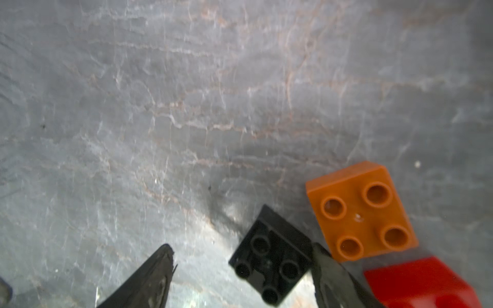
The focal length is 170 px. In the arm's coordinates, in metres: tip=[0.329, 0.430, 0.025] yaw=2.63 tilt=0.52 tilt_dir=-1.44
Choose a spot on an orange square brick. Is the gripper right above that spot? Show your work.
Orange square brick: at (360, 211)
Spot straight below the gripper: (242, 251)
Error right in the image ~ 0.053 m
Error up in the image ~ 0.030 m
Image right, in the arm's axes = (cos(yaw), sin(yaw)) = (cos(2.63), sin(2.63)) = (-0.872, 0.490)
Image up, in the arm's axes = (-sin(yaw), cos(yaw)) = (-0.490, -0.872)
Move = error right * image right + error up * image up = 0.053 * (-0.872, 0.490) + 0.030 * (-0.490, -0.872) = (-0.061, 0.000) m
New position = tip + move = (0.329, 0.430) + (-0.061, 0.000) = (0.268, 0.430) m
Length of the move = sqrt((-0.061)**2 + 0.000**2) = 0.061 m
Lined up (within 0.02 m)? 0.061 >= 0.02, so no
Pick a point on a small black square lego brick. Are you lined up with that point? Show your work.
Small black square lego brick: at (271, 256)
Spot straight below the gripper: (242, 251)
Error right in the image ~ 0.017 m
Error up in the image ~ 0.004 m
Image right, in the arm's axes = (cos(yaw), sin(yaw)) = (cos(2.63), sin(2.63)) = (-0.872, 0.490)
Image up, in the arm's axes = (-sin(yaw), cos(yaw)) = (-0.490, -0.872)
Move = error right * image right + error up * image up = 0.017 * (-0.872, 0.490) + 0.004 * (-0.490, -0.872) = (-0.017, 0.005) m
New position = tip + move = (0.329, 0.430) + (-0.017, 0.005) = (0.312, 0.435) m
Length of the move = sqrt((-0.017)**2 + 0.005**2) = 0.018 m
Lined up (within 0.02 m)? 0.018 < 0.02, so yes
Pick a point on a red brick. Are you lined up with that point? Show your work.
Red brick: at (421, 282)
Spot straight below the gripper: (242, 251)
Error right in the image ~ 0.080 m
Error up in the image ~ 0.001 m
Image right, in the arm's axes = (cos(yaw), sin(yaw)) = (cos(2.63), sin(2.63)) = (-0.872, 0.490)
Image up, in the arm's axes = (-sin(yaw), cos(yaw)) = (-0.490, -0.872)
Move = error right * image right + error up * image up = 0.080 * (-0.872, 0.490) + 0.001 * (-0.490, -0.872) = (-0.070, 0.038) m
New position = tip + move = (0.329, 0.430) + (-0.070, 0.038) = (0.259, 0.468) m
Length of the move = sqrt((-0.070)**2 + 0.038**2) = 0.080 m
Lined up (within 0.02 m)? 0.080 >= 0.02, so no
